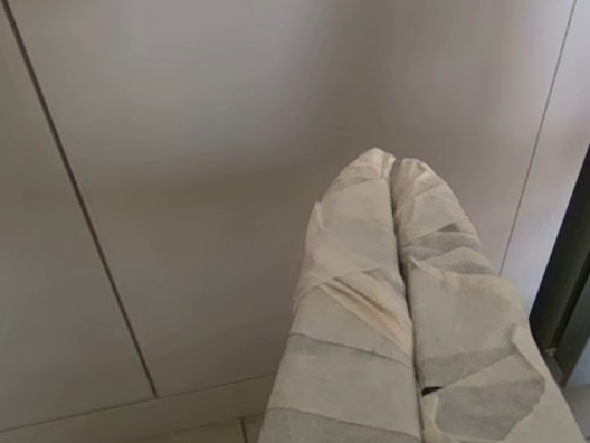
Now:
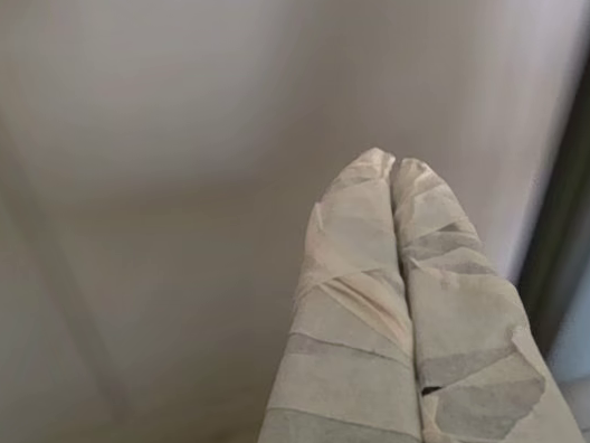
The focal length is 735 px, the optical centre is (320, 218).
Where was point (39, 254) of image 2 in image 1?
[84, 228]
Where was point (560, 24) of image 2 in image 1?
out of view
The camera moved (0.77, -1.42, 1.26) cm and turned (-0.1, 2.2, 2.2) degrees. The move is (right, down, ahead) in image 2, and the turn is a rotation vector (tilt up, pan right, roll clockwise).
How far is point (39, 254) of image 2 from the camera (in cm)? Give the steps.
In image 1: (84, 228)
Lens distortion: small
Corrected for the turn = (84, 228) rotated by (0.1, -2.2, -2.2) degrees = (53, 237)
Shift in y = 237 - 254 = -17 px
Pixels from centre = 237 - 218 = 19 px
Depth = (focal length · move down - pixels from centre · move ahead) / shift = (735 · (-1.42) - 19 · 1.26) / (-17) = (-1043.7 - 23.94) / (-17) = -1067.64 / (-17) = 62.8 cm
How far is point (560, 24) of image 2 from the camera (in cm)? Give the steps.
In image 1: out of view, so can't triangulate
Estimated depth ≈ 64.0 cm
